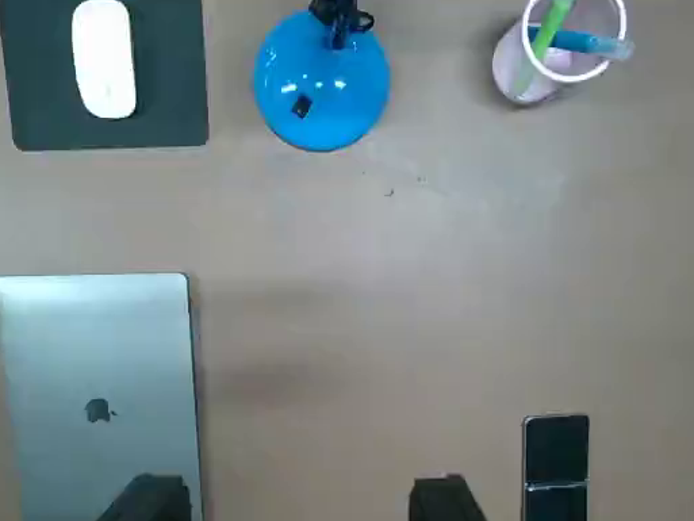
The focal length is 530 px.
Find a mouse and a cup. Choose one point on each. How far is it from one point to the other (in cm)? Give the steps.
Mouse: pixel (104, 58), depth ≈ 51.8 cm
Cup: pixel (524, 79), depth ≈ 49.5 cm
Gap in the image plane ≈ 41.1 cm
Depth gap = 51.8 - 49.5 = 2.3 cm
Total distance = √(gap in the image plane² + depth gap²) = √(41.1² + 2.3²) = 41.2 cm
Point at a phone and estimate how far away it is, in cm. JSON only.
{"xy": [555, 482], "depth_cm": 61.1}
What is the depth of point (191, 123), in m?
0.548
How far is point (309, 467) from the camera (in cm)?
60.8
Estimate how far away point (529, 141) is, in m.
0.552
